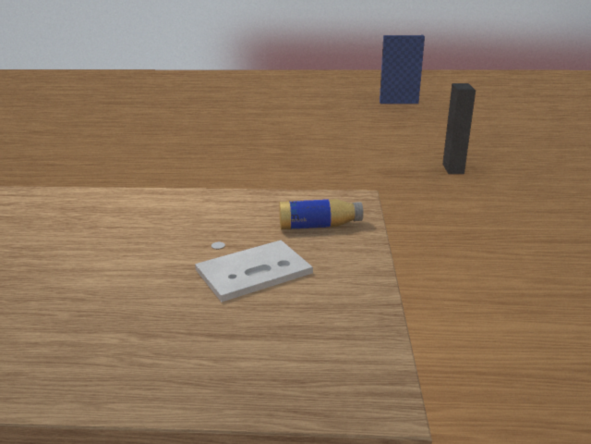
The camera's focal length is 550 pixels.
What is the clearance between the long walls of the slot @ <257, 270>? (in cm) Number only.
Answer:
2.0
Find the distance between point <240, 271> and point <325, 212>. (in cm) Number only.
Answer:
18.1
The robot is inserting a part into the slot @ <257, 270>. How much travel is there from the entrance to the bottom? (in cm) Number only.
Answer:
0.7
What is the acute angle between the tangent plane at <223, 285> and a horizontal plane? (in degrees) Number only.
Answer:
0
